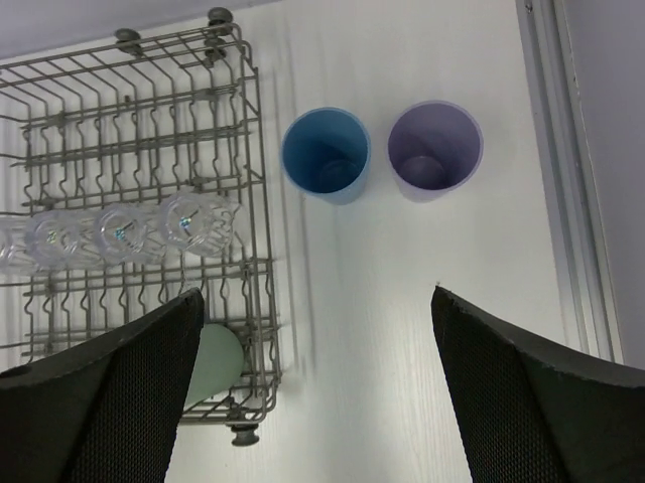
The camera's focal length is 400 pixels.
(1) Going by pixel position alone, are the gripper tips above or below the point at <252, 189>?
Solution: Below.
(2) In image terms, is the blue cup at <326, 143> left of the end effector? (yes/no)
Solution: No.
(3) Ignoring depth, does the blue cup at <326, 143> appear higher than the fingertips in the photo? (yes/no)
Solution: Yes.
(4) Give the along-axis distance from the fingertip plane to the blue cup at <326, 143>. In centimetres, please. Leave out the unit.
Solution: 29.6
